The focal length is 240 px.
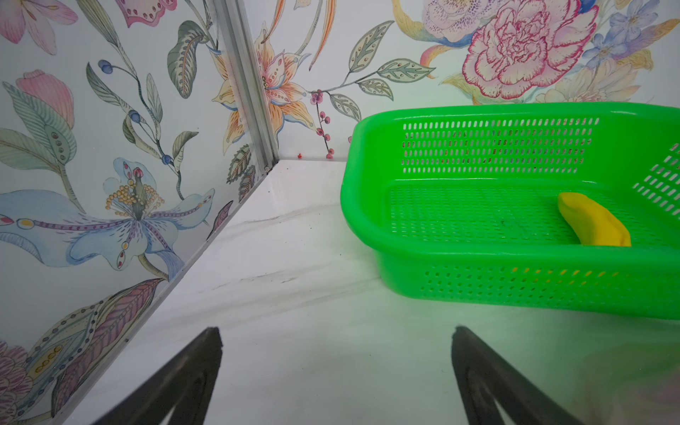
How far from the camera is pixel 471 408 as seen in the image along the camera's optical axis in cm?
8.2

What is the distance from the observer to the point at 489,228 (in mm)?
283

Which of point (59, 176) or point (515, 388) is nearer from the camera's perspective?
point (515, 388)

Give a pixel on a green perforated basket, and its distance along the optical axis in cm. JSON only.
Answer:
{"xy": [478, 108], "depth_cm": 32.6}

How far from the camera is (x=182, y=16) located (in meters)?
0.322

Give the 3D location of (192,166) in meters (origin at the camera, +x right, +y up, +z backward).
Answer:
(-0.214, 0.056, -0.356)

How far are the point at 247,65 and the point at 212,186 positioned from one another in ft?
0.687

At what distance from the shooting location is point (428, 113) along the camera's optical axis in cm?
33.6

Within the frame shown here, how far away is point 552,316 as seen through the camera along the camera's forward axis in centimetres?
20.5

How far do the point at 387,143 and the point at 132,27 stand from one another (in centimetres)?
32.8

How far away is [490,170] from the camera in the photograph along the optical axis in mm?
350

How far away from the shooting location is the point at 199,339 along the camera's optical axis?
0.084 metres

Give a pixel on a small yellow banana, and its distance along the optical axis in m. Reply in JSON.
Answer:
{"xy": [592, 224], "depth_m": 0.234}

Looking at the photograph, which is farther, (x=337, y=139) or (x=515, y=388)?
(x=337, y=139)

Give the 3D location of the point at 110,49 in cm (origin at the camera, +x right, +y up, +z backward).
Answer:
(-23.4, 15.2, -24.6)

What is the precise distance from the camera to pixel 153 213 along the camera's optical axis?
30.2 cm

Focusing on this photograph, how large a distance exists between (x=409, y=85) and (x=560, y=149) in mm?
232

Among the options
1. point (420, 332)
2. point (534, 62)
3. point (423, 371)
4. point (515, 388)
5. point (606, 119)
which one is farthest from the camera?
point (534, 62)

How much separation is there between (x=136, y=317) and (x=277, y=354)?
21.3 cm
